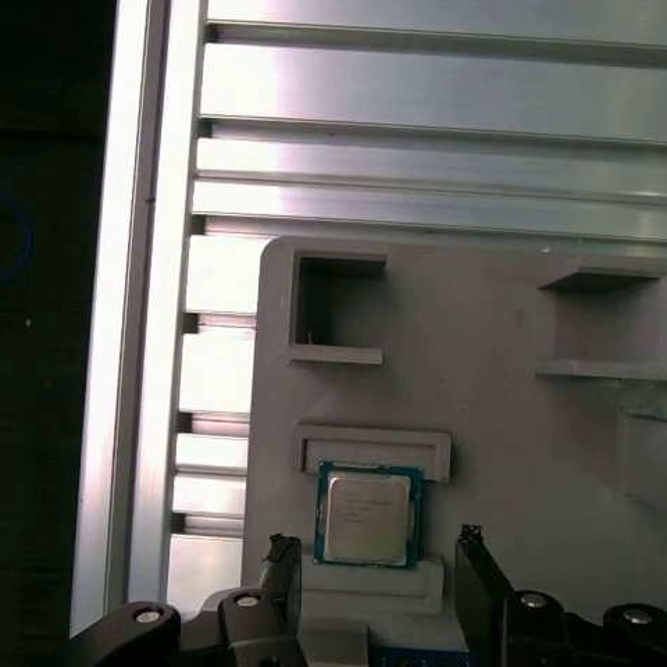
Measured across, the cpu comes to 38 mm.
